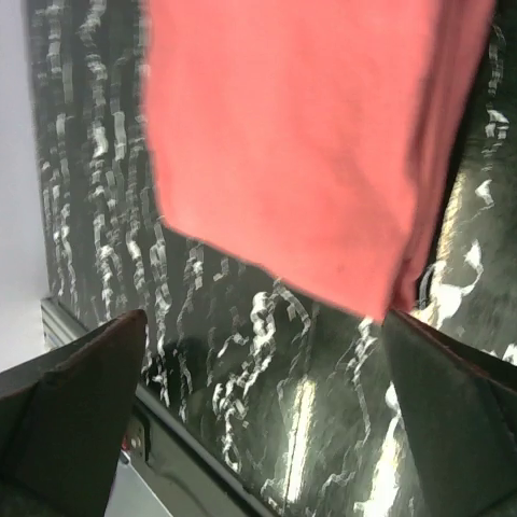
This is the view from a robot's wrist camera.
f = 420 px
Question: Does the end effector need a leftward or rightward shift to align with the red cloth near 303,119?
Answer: right

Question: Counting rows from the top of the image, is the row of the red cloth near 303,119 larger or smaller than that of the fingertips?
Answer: smaller

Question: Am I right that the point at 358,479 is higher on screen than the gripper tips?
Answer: no

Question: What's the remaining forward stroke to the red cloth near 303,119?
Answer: ~5.6 in

